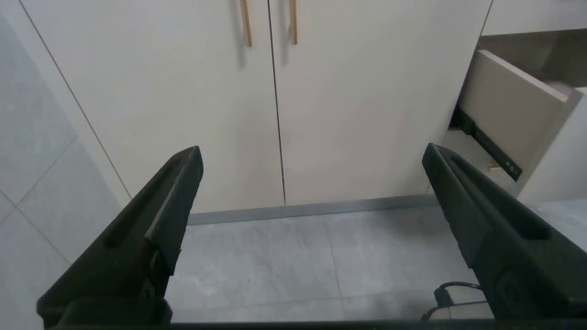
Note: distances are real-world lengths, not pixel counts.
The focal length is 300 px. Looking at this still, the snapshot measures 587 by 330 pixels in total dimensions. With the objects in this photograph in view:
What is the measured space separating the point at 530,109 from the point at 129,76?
74.2cm

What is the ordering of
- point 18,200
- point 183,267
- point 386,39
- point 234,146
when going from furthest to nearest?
point 183,267, point 234,146, point 386,39, point 18,200

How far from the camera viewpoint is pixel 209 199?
32.83 inches

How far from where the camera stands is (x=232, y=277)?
856 millimetres

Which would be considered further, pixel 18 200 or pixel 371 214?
pixel 371 214

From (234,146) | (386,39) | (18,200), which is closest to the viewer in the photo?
(18,200)

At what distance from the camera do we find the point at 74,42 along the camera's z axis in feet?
1.70

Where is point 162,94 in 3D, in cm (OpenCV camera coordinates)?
(-26.8, -14.8, 60.8)

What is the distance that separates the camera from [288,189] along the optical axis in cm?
84.9

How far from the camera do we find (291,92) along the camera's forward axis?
2.094 feet

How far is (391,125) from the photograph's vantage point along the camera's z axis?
2.389ft

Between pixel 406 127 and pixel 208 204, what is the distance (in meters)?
0.57

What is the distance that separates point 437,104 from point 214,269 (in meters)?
0.75

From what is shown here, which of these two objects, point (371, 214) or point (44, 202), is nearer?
point (44, 202)

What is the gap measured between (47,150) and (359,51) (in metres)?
0.62

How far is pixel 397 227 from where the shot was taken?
95.0 cm

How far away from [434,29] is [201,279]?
84.4cm

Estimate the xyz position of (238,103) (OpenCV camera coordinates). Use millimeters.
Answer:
(-118, -138, 643)

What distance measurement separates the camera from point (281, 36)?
0.56 meters

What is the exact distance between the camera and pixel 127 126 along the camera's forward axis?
64.5 cm

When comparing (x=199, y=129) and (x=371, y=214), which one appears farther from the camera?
(x=371, y=214)

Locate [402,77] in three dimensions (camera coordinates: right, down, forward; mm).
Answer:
(233, -194, 643)

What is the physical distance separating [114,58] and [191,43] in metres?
0.14
